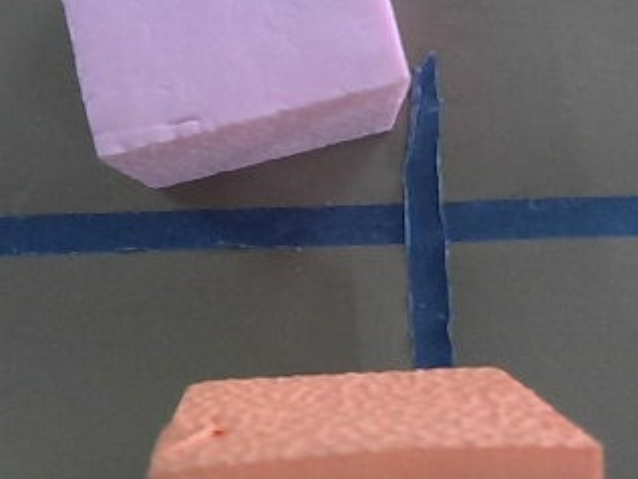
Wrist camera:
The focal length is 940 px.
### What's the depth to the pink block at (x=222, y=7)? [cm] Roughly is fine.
17

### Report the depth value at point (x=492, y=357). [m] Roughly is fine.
0.22

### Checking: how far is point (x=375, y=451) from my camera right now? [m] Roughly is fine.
0.12

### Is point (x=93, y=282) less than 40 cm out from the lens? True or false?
true

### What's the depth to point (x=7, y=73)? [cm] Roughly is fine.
23

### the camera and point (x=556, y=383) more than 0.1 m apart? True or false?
true

